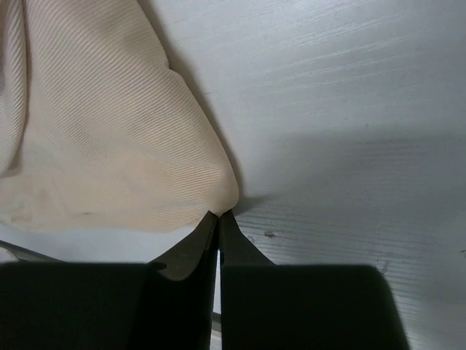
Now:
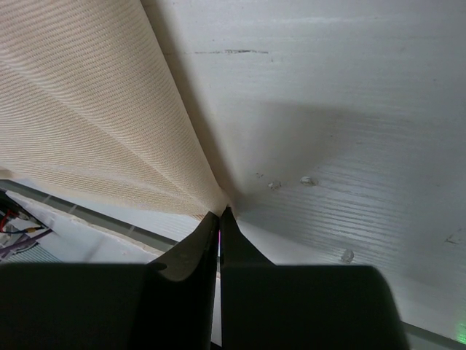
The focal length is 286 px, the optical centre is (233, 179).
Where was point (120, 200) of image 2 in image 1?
hidden
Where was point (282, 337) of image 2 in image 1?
on the gripper
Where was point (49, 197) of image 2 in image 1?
hidden
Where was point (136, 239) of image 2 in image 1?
hidden
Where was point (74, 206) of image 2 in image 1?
hidden
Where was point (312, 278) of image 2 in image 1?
on the gripper
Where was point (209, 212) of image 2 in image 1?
on the gripper
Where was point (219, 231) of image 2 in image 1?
on the gripper
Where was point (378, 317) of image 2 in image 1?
on the gripper
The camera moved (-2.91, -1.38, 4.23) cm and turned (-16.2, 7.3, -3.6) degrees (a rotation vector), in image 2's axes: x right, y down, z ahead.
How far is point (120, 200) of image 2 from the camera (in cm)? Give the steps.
Match in image 1: hidden, so can't triangulate
Estimated depth: about 20.0 cm
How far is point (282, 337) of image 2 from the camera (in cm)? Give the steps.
Match in image 1: it moves with the camera, so can't triangulate
Estimated depth: about 2.9 cm
